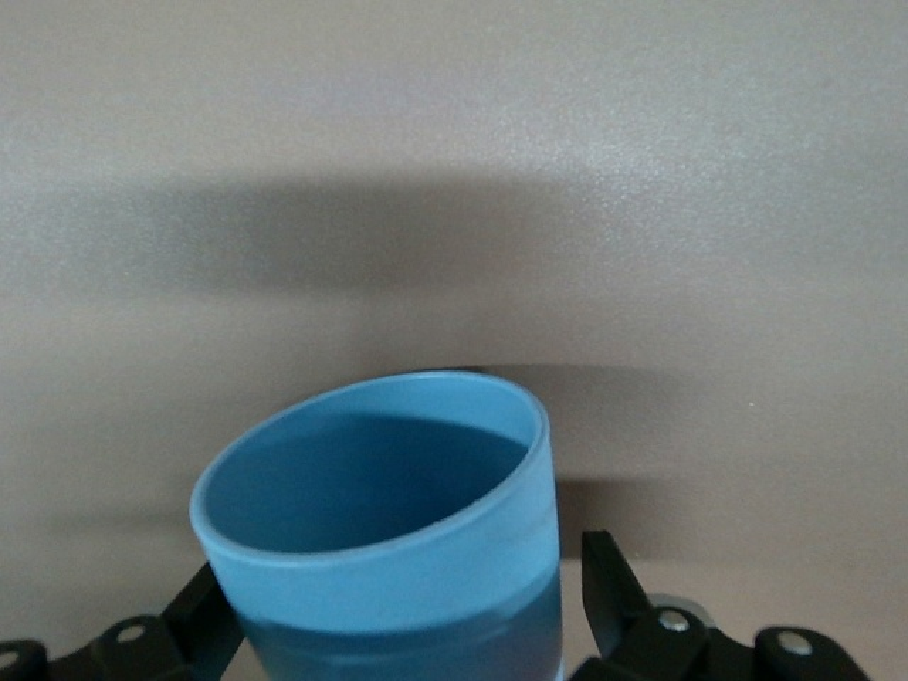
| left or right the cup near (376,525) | left |
